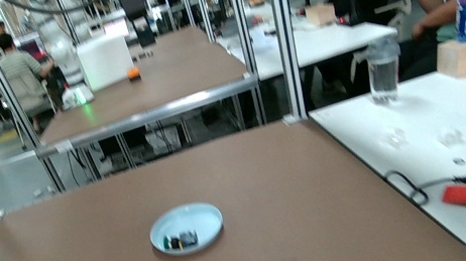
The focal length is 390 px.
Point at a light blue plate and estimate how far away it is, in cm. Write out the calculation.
Position in the image: (199, 218)
Endpoints: (150, 238), (222, 220)
Size in the image = √((222 - 150)² + (238 - 220)²) = 74 px
True size ≈ 18.5 cm
Depth = focal length · true size / size in the image = 390 · 18.5 / 74 = 97.5 cm
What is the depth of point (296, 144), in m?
1.19
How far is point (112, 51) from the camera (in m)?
2.63
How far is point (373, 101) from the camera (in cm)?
128.6
